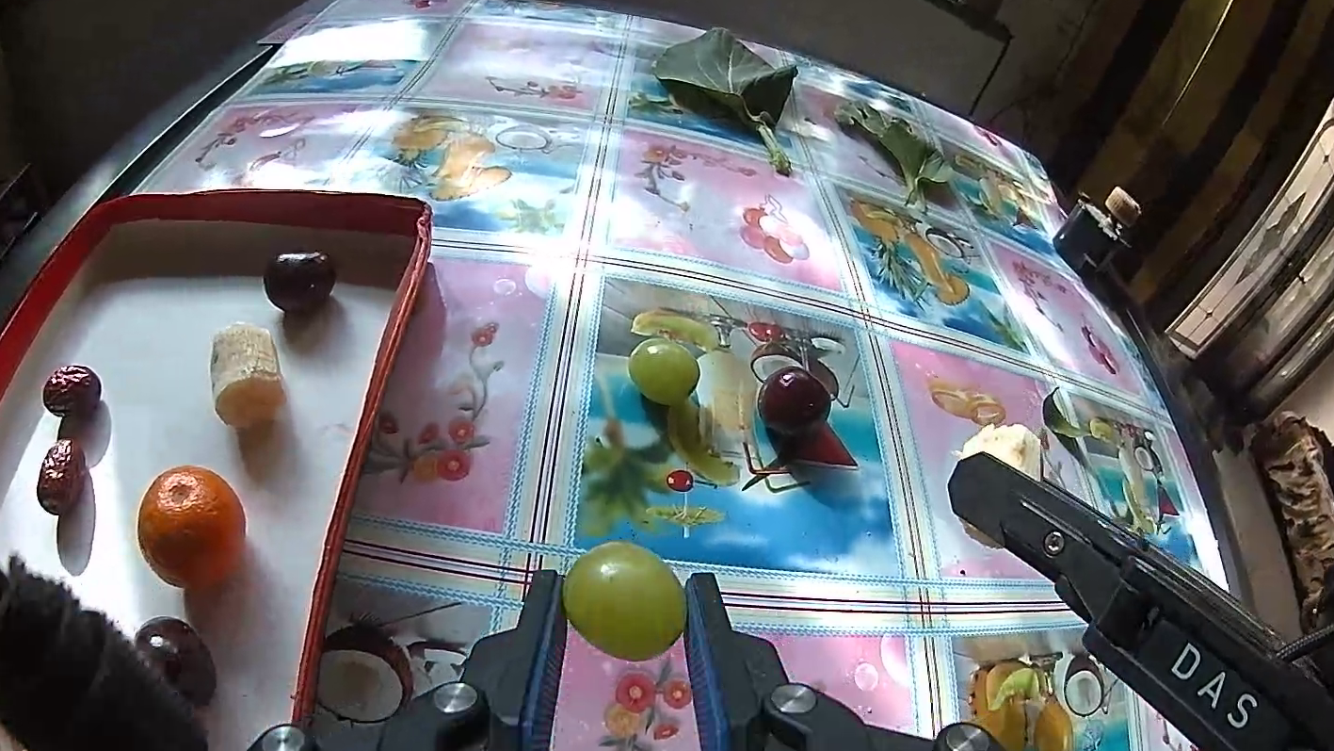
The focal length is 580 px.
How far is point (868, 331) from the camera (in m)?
0.269
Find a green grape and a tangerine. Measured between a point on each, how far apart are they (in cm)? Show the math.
Green grape: pixel (624, 598), depth ~ 11.4 cm
Tangerine: pixel (189, 525), depth ~ 12.7 cm
Offset across the image ~ 12.1 cm
Depth offset = 12.7 - 11.4 = 1.3 cm
Total distance = sqrt(offset across the image**2 + depth offset**2) = sqrt(12.1**2 + 1.3**2) = 12.2 cm
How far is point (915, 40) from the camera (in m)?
0.980
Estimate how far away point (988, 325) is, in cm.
30.3
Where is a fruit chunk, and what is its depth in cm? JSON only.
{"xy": [246, 374], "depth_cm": 16.0}
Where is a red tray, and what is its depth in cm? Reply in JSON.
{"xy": [368, 405], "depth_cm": 16.1}
